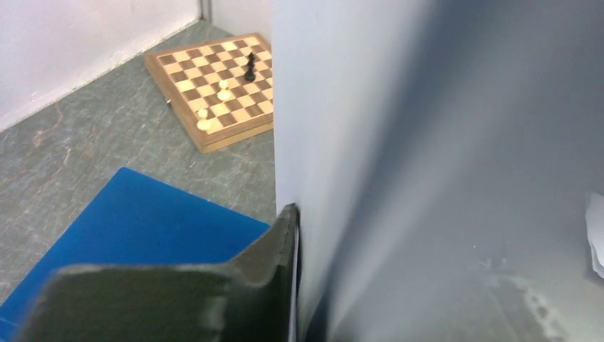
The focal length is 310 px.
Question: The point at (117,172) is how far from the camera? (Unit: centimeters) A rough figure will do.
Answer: 51 centimeters

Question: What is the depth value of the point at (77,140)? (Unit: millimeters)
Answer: 529 millimeters

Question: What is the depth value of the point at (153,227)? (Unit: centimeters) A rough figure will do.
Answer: 47 centimeters

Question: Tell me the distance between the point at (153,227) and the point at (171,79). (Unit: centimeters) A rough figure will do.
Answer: 32 centimeters

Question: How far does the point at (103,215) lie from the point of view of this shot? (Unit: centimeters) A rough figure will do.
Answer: 46 centimeters

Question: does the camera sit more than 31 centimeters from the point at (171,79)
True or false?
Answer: True

